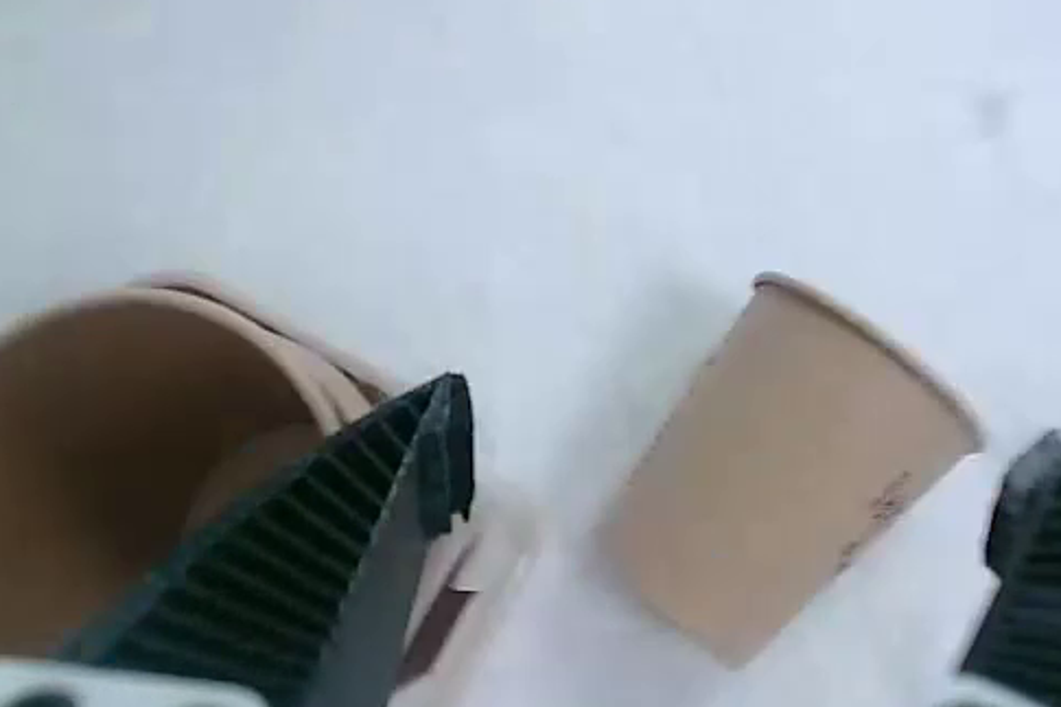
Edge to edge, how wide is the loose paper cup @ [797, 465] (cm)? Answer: 5.8 cm.
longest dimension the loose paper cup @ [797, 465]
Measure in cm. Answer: 8.8 cm.
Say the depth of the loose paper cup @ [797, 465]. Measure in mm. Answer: 239 mm.
